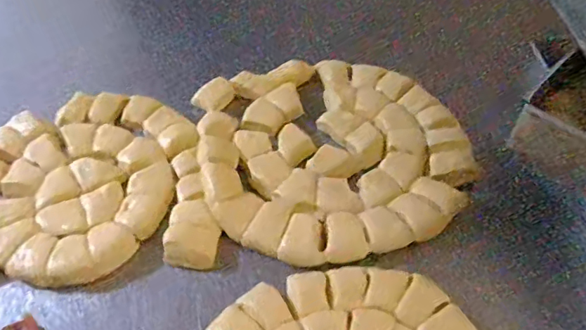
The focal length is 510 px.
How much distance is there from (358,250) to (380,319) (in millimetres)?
72

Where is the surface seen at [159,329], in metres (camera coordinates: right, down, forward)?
(-0.125, 0.154, 0.475)

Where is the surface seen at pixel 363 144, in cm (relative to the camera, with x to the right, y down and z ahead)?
(8.1, -2.3, 59.3)

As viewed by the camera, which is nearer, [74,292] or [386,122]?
[74,292]

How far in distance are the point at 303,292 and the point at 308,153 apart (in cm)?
17.4

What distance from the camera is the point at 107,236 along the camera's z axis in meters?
0.504

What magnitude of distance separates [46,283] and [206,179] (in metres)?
0.187

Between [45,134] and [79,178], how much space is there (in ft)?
0.275

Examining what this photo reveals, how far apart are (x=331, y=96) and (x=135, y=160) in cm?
25.2

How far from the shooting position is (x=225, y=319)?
1.495 ft

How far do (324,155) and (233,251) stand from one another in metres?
0.152

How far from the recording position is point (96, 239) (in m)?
0.500

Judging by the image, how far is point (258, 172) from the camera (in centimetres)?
56.7

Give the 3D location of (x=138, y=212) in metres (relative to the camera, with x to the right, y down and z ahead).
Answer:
(-0.162, 0.049, 0.530)

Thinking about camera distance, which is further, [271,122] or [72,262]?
[271,122]

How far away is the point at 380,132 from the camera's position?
0.604 meters

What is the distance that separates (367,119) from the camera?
0.614 m

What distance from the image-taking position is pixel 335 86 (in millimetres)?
660

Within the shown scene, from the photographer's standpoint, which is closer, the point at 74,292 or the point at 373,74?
the point at 74,292

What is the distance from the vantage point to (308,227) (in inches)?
20.17

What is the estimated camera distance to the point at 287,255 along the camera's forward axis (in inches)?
20.16

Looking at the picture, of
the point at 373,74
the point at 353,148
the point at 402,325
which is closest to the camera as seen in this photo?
the point at 402,325

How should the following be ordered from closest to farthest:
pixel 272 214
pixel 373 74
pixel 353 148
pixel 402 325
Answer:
pixel 402 325
pixel 272 214
pixel 353 148
pixel 373 74
